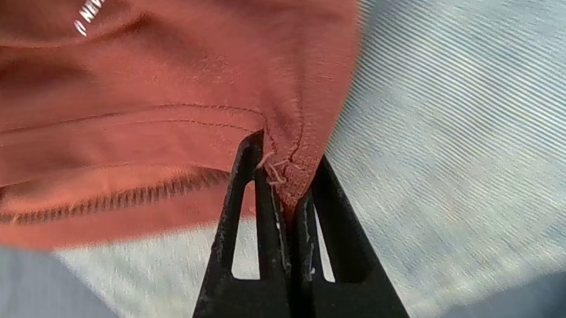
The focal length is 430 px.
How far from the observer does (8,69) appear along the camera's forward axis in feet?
0.569

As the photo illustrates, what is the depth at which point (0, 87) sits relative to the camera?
0.176 metres

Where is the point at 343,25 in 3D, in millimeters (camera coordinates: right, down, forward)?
(19, -43, 138)

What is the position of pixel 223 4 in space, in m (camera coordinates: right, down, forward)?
(-0.020, -0.051, 0.139)

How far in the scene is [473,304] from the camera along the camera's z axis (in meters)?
0.193

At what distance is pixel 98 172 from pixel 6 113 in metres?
0.048

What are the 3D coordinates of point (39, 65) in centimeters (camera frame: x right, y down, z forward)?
(-10.1, -3.9, 16.9)

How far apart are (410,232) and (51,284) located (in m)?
0.219

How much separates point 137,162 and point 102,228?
1.71 inches

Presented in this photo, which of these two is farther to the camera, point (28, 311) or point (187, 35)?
point (28, 311)

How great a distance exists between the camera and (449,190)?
0.171 metres

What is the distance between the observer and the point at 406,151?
0.168 meters

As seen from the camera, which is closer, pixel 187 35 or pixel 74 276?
pixel 187 35

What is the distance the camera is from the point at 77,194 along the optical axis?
19.9 centimetres

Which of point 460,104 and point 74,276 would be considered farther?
point 74,276

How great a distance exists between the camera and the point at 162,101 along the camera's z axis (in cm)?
16.3

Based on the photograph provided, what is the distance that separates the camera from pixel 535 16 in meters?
0.138

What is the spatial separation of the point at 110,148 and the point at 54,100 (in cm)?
3.1

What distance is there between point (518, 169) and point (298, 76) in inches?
3.47

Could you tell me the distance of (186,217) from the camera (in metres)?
0.184

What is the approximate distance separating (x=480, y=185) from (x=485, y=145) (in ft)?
0.053
